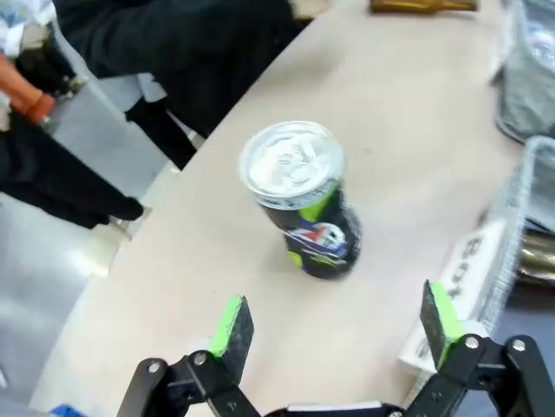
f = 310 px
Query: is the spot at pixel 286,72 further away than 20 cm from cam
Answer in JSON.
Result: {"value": true}
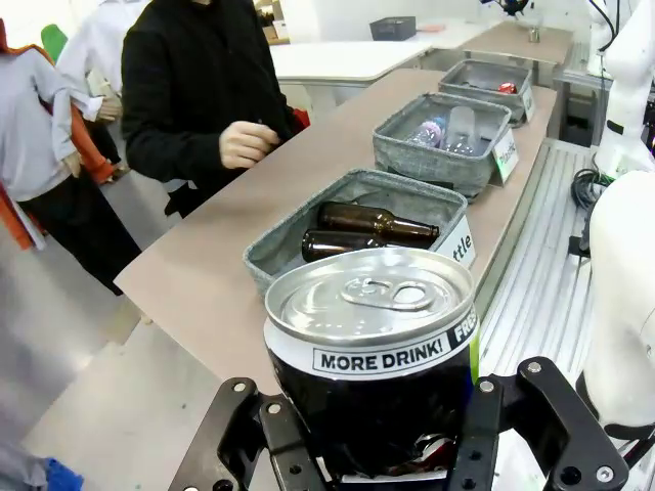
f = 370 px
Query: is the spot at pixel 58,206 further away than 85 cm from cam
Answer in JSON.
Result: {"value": true}
